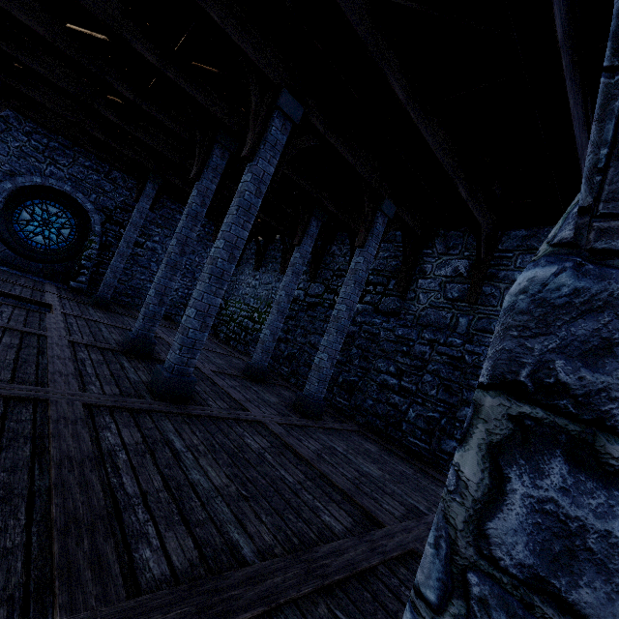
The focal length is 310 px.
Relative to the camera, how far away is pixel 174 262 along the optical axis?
695 cm

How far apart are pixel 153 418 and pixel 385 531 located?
3.09m

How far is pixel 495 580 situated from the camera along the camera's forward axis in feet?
3.23

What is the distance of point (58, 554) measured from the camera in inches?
69.4

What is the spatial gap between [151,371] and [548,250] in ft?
20.9

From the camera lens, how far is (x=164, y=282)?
6.89m

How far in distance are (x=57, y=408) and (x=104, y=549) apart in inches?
80.9

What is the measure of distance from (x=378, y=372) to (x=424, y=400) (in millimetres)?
1435

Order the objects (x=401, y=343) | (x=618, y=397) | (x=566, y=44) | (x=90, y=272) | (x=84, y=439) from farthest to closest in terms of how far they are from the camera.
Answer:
(x=90, y=272) > (x=401, y=343) > (x=566, y=44) > (x=84, y=439) > (x=618, y=397)

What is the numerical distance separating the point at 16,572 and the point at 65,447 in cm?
127

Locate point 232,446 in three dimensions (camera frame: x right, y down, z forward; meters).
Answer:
(-1.01, 1.79, 4.06)

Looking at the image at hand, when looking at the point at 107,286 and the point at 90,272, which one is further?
the point at 90,272

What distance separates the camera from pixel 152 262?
581 inches

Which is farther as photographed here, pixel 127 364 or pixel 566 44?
pixel 127 364

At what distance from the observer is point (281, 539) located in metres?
2.64

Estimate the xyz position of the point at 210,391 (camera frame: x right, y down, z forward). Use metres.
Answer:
(-1.97, 1.62, 6.14)

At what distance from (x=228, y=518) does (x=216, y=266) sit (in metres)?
3.56

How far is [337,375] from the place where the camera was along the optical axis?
9336mm

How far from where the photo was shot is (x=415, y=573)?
2.86 meters

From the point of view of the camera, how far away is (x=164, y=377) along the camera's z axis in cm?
475

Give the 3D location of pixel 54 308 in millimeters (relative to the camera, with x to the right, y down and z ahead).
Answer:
(-6793, -39, 8250)

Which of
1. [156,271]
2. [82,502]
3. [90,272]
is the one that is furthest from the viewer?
[156,271]

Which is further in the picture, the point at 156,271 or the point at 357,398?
the point at 156,271
